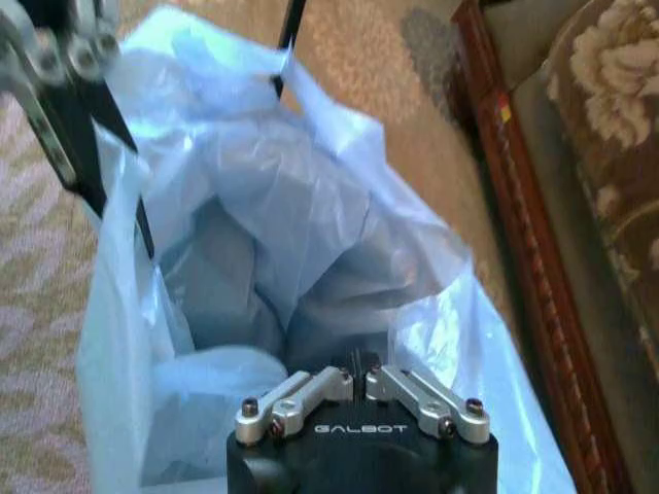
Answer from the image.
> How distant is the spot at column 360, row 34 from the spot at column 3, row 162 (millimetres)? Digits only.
734
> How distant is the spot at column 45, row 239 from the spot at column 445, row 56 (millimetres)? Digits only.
1057
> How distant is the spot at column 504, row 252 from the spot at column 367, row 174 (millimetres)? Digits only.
715
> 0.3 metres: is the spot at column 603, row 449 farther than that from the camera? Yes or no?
yes
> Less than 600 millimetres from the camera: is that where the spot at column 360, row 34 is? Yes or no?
no
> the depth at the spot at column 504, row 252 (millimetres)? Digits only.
833
